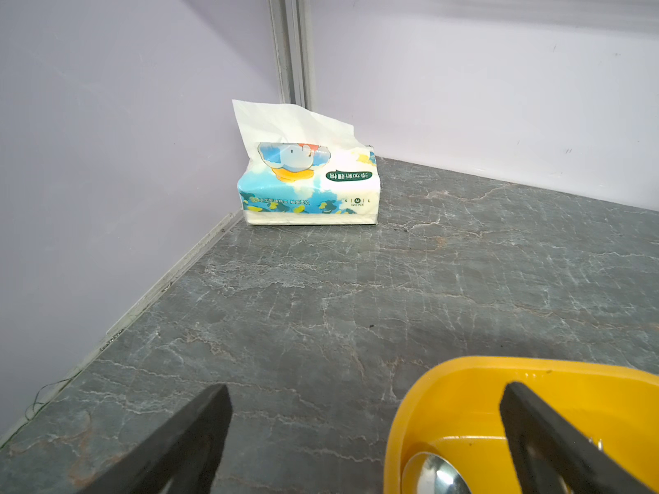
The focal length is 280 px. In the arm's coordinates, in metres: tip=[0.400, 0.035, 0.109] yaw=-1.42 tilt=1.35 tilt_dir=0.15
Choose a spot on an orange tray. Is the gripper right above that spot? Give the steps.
Orange tray: pixel (517, 362)
Going straight down, the gripper lands at: (351, 482)
Offset right in the picture ≈ 0.080 m
Offset up in the picture ≈ 0.030 m
Picture right, in the arm's axes = (cos(yaw), sin(yaw)) = (cos(-1.42), sin(-1.42)) = (0.150, -0.989)
Picture up, in the arm's axes = (-sin(yaw), cos(yaw)) = (0.989, 0.150)
Move = offset right × picture right + offset up × picture up = 0.080 × (0.150, -0.989) + 0.030 × (0.989, 0.150) = (0.042, -0.075) m
New position = tip + move = (0.400, 0.035) + (0.042, -0.075) = (0.442, -0.040) m
Distance to move = √(0.042² + (-0.075)²) = 0.086 m
Lined up (within 0.02 m)? 0.086 ≥ 0.02, so no
